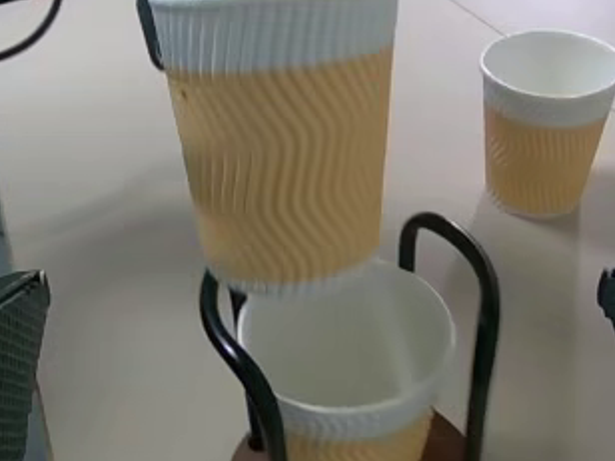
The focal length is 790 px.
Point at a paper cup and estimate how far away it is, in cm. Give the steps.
Location: (282, 142)
Opposite edges: (180, 142), (388, 112)
Size in pixels = √((388 - 180)² + (142 - 112)²) = 210 px
Actual size ≈ 5.8 cm
Depth = focal length · actual size / size in pixels = 790 · 5.8 / 210 = 21.8 cm
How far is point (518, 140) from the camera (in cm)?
41.0
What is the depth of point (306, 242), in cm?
22.3
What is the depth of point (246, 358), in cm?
23.4
